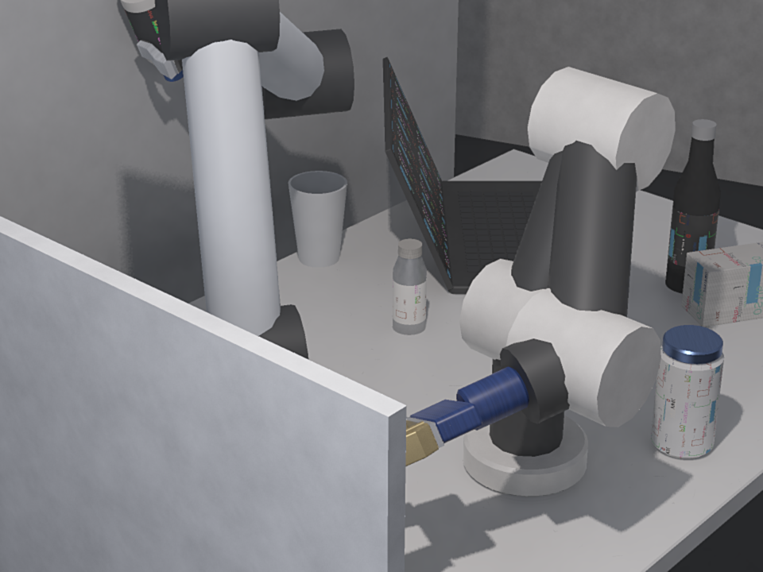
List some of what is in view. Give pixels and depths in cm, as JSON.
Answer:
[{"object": "cup", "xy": [318, 216], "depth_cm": 212.0}, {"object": "jar", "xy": [687, 392], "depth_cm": 170.7}]

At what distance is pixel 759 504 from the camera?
9.684ft

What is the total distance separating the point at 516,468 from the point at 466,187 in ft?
2.556

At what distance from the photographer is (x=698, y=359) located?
1.690 metres

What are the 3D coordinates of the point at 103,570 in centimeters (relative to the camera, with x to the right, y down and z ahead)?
(-26.1, 26.8, 148.6)

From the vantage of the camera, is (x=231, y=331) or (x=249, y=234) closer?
(x=231, y=331)

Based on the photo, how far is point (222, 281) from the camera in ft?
5.226

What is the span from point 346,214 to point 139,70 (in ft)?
1.713

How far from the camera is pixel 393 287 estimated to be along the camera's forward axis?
198.3cm

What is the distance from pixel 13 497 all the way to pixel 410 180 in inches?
28.83

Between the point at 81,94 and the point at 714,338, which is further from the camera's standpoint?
the point at 81,94

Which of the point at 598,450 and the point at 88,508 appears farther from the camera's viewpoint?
the point at 598,450

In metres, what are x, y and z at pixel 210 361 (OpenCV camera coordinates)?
(-0.136, 0.060, 1.253)

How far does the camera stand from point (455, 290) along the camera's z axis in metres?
2.092

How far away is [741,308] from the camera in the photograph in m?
2.024

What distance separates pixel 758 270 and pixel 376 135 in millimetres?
708

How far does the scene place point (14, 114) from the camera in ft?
6.319

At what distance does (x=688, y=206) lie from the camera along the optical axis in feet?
6.704
